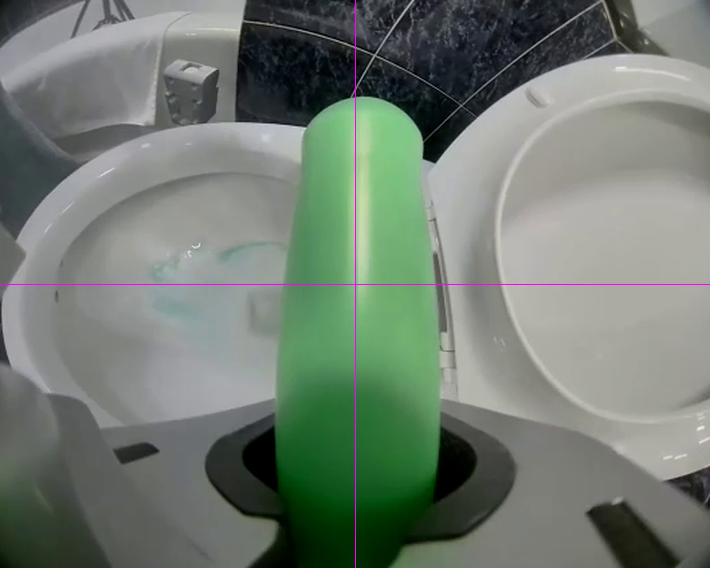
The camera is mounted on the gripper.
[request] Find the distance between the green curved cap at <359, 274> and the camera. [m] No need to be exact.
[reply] 0.06
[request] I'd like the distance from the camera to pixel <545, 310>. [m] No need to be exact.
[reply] 0.13
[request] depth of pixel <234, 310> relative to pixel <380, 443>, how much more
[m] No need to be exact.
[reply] 0.23
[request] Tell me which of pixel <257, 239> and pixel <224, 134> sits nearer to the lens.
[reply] pixel <224, 134>
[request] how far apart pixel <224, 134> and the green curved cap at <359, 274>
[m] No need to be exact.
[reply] 0.23
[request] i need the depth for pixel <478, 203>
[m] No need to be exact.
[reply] 0.15
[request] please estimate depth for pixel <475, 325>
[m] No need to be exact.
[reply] 0.15
